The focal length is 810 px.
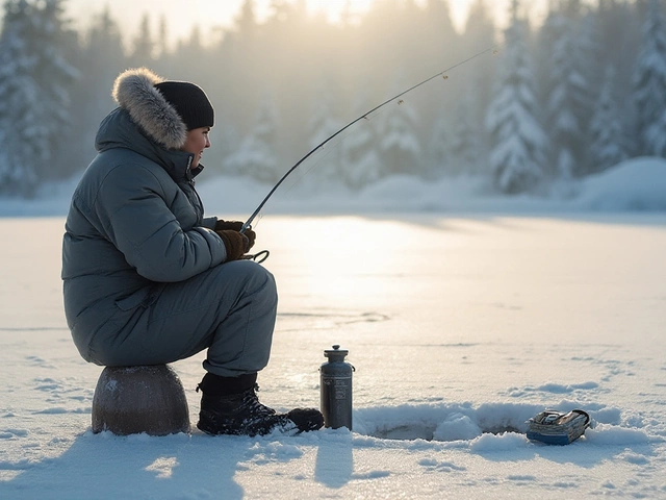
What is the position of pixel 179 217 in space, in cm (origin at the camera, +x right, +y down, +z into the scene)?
(-62, -13, 327)

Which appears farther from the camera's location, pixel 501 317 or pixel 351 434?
pixel 501 317

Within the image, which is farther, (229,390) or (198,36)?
(198,36)

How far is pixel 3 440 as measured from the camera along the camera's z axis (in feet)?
11.1

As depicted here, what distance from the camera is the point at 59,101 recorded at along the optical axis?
157 feet

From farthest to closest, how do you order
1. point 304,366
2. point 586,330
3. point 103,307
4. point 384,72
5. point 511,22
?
point 384,72, point 511,22, point 586,330, point 304,366, point 103,307

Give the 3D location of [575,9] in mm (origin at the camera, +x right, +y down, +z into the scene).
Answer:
(17537, -17311, 58375)

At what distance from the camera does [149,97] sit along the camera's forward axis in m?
3.19

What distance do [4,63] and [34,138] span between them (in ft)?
14.3

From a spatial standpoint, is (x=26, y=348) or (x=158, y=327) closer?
(x=158, y=327)

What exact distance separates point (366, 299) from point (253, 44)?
63462 mm

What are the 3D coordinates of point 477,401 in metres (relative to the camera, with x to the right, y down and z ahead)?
(0.73, 0.76, 4.08)

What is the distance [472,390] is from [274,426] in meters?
1.35

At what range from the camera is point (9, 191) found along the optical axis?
42.3 m

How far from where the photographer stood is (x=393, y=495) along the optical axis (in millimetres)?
2707

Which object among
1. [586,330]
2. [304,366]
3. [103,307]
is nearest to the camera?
[103,307]

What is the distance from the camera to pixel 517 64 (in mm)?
41969

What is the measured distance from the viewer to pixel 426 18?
72438 millimetres

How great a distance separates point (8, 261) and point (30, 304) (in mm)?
4533

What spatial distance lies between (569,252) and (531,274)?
3093 mm

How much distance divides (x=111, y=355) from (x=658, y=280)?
25.8 ft

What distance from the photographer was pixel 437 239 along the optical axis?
16266 mm

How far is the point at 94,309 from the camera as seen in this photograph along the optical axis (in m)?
3.24
